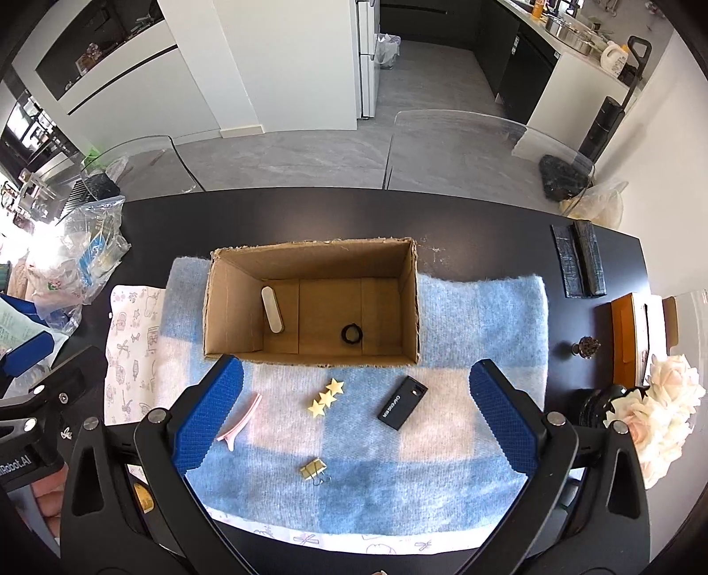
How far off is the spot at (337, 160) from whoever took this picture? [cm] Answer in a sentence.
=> Measured from the camera, the spot at (337, 160) is 137.0 cm away.
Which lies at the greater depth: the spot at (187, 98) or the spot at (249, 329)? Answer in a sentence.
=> Of the spot at (187, 98) and the spot at (249, 329), the more distant from the viewpoint is the spot at (187, 98).
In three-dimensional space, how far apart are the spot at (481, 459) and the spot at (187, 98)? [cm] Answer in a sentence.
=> distance from the spot at (481, 459) to the spot at (187, 98) is roughly 201.2 cm
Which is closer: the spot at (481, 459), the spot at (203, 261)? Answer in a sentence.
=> In the depth comparison of the spot at (481, 459) and the spot at (203, 261), the closer one is the spot at (481, 459).
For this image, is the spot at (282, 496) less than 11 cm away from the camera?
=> no
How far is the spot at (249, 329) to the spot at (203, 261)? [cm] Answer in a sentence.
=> The estimated distance from the spot at (203, 261) to the spot at (249, 329) is 15.9 cm.
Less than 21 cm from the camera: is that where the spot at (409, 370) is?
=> no
